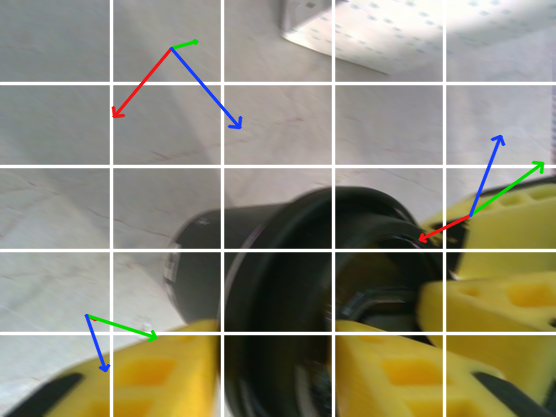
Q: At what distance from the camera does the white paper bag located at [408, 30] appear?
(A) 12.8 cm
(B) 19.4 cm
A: B
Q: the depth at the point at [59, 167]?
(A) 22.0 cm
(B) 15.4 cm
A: B
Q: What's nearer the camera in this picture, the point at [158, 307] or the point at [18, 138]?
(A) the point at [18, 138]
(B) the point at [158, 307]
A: A
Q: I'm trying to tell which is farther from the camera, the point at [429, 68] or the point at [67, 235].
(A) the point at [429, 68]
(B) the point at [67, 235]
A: A
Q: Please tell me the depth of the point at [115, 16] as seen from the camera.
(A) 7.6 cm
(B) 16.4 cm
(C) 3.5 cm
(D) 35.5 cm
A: B
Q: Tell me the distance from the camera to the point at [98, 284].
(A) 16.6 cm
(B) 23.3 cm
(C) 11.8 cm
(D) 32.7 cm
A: A
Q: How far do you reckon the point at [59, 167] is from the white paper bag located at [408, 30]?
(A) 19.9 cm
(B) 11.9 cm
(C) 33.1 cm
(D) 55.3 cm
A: A
